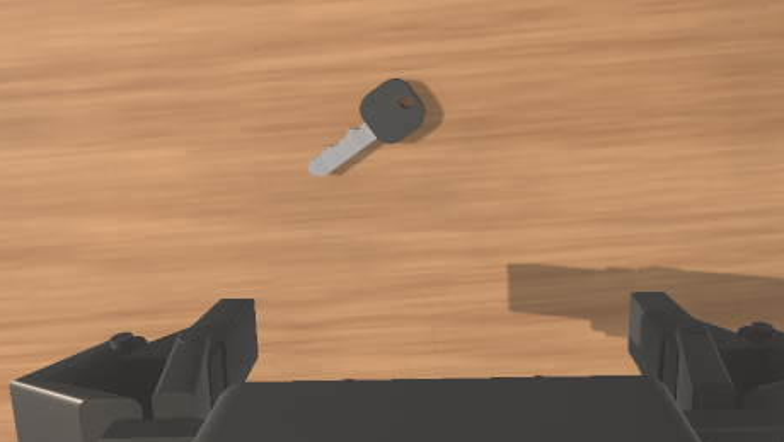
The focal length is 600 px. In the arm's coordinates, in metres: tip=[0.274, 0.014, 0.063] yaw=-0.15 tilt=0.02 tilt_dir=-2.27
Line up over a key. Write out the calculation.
Key: at (375, 125)
Spot straight below the gripper: (443, 260)
Error right in the picture ≈ -0.020 m
Error up in the picture ≈ 0.047 m
Picture right, in the arm's axes = (cos(yaw), sin(yaw)) = (cos(-0.15), sin(-0.15)) = (0.989, -0.149)
Picture up, in the arm's axes = (-sin(yaw), cos(yaw)) = (0.149, 0.989)
Move = error right × picture right + error up × picture up = -0.020 × (0.989, -0.149) + 0.047 × (0.149, 0.989) = (-0.013, 0.049) m
New position = tip + move = (0.274, 0.014) + (-0.013, 0.049) = (0.261, 0.063) m
Length of the move = √((-0.013)² + 0.049²) = 0.051 m
Lined up before the move (within 0.02 m)? 0.051 ≥ 0.02, so no
